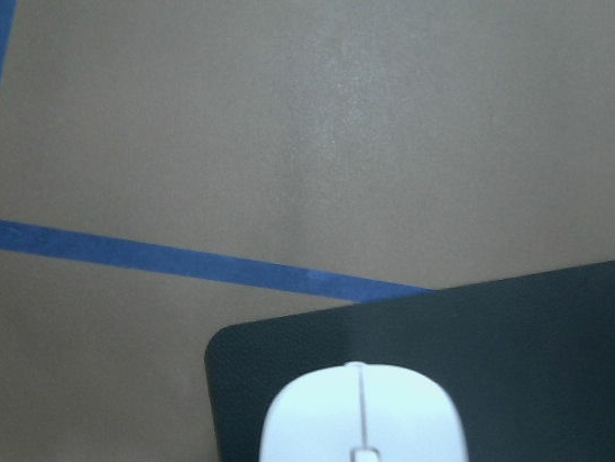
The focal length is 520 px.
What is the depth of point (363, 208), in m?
0.22
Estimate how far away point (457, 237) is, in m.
0.23
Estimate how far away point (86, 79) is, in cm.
19.0
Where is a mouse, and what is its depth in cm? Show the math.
Position in the image: (365, 460)
Edges: (260, 450), (466, 450)
Apparent size = 466 − 260 = 206 px
Real size ≈ 5.6 cm
Distance = focal length × real size ÷ apparent size = 520 × 5.6 ÷ 206 = 14.1 cm
